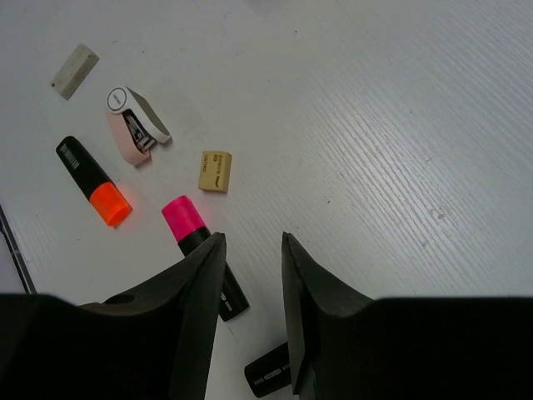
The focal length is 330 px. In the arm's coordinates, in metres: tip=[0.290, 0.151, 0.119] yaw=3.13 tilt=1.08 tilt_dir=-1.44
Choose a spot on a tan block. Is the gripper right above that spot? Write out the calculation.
Tan block: at (215, 167)
Where the gripper would land: (295, 249)
Error right in the image: about -0.063 m
Error up in the image: about 0.066 m
Image right, in the arm's axes = (cos(yaw), sin(yaw)) = (cos(3.13), sin(3.13)) = (-1.000, 0.012)
Image up, in the arm's axes = (-sin(yaw), cos(yaw)) = (-0.012, -1.000)
Move = error right * image right + error up * image up = -0.063 * (-1.000, 0.012) + 0.066 * (-0.012, -1.000) = (0.062, -0.067) m
Target = tip + move = (0.290, 0.151) + (0.062, -0.067) = (0.352, 0.084) m
Length of the move = sqrt(0.062^2 + (-0.067)^2) = 0.091 m
Lined up (within 0.02 m)? 0.091 >= 0.02, so no
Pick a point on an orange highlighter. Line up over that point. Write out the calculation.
Orange highlighter: at (93, 181)
Where the gripper would land: (295, 249)
Error right in the image: about -0.183 m
Error up in the image: about 0.061 m
Image right, in the arm's axes = (cos(yaw), sin(yaw)) = (cos(3.13), sin(3.13)) = (-1.000, 0.012)
Image up, in the arm's axes = (-sin(yaw), cos(yaw)) = (-0.012, -1.000)
Move = error right * image right + error up * image up = -0.183 * (-1.000, 0.012) + 0.061 * (-0.012, -1.000) = (0.182, -0.063) m
Target = tip + move = (0.290, 0.151) + (0.182, -0.063) = (0.472, 0.088) m
Length of the move = sqrt(0.182^2 + (-0.063)^2) = 0.193 m
Lined up before the move (within 0.02 m)? 0.193 >= 0.02, so no
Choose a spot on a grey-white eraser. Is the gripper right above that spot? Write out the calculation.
Grey-white eraser: at (82, 60)
Where the gripper would land: (295, 249)
Error right in the image: about -0.212 m
Error up in the image: about 0.188 m
Image right, in the arm's axes = (cos(yaw), sin(yaw)) = (cos(3.13), sin(3.13)) = (-1.000, 0.012)
Image up, in the arm's axes = (-sin(yaw), cos(yaw)) = (-0.012, -1.000)
Move = error right * image right + error up * image up = -0.212 * (-1.000, 0.012) + 0.188 * (-0.012, -1.000) = (0.210, -0.191) m
Target = tip + move = (0.290, 0.151) + (0.210, -0.191) = (0.500, -0.040) m
Length of the move = sqrt(0.210^2 + (-0.191)^2) = 0.284 m
Lined up (within 0.02 m)? 0.284 >= 0.02, so no
